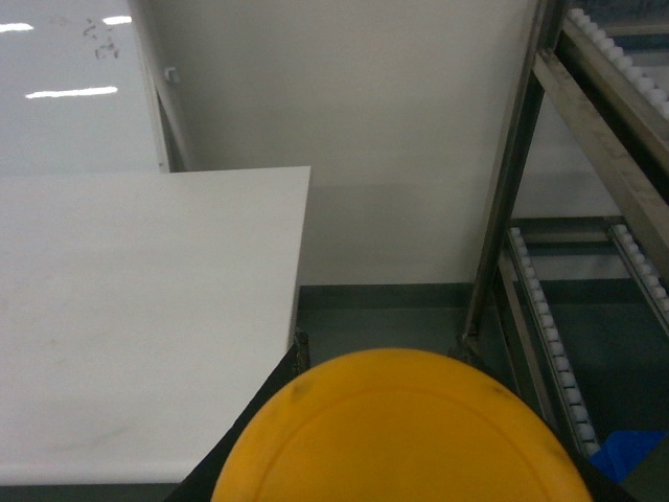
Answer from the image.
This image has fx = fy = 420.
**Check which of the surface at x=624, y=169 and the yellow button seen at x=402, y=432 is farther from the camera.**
the surface at x=624, y=169

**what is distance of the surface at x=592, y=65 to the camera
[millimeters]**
626 mm

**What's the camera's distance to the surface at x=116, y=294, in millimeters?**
484 mm

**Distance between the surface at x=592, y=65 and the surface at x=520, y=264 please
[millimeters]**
546 mm

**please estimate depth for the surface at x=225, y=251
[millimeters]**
535 mm

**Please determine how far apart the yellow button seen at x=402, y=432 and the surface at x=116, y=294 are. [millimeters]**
499 mm

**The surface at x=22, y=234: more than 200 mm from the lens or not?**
yes

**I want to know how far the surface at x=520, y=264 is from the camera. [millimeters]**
1073 mm

